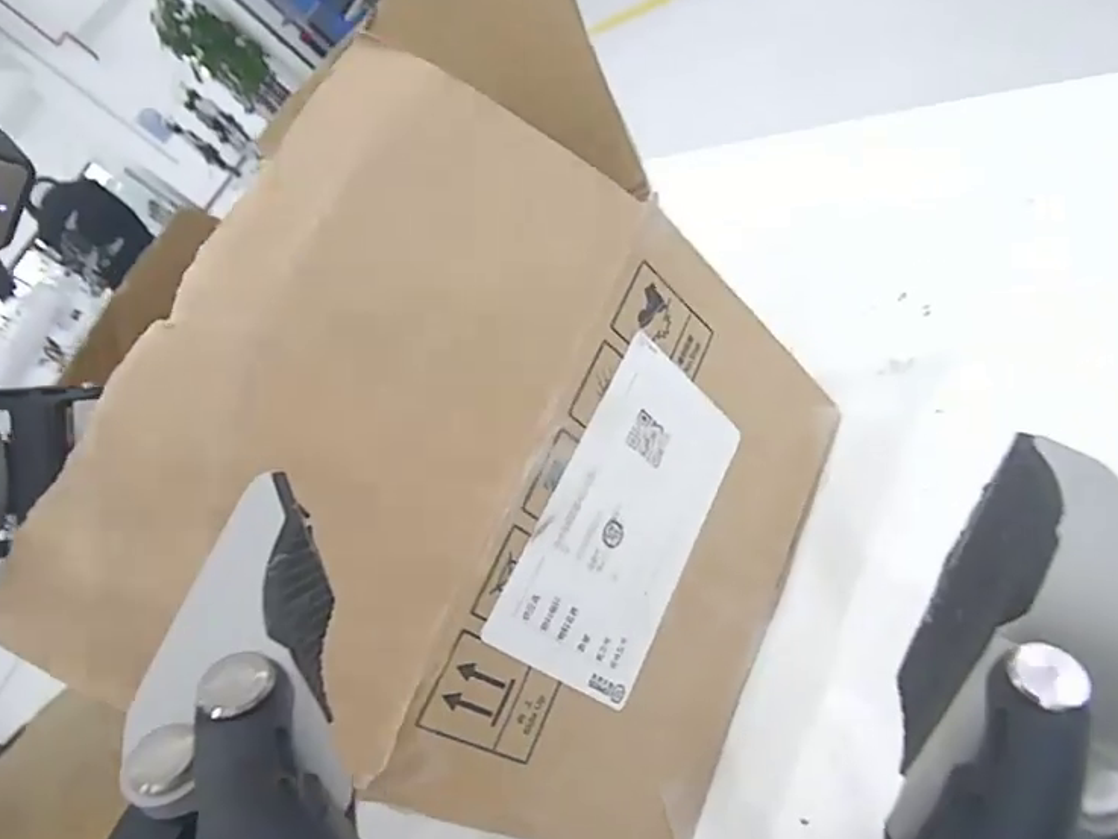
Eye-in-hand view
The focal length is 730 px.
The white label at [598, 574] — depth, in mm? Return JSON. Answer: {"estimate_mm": 269}
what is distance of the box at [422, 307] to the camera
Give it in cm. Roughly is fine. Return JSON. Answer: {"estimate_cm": 23}
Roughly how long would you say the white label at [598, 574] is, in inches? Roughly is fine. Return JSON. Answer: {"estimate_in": 5}
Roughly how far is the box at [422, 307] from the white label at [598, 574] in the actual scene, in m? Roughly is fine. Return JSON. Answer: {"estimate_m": 0.11}
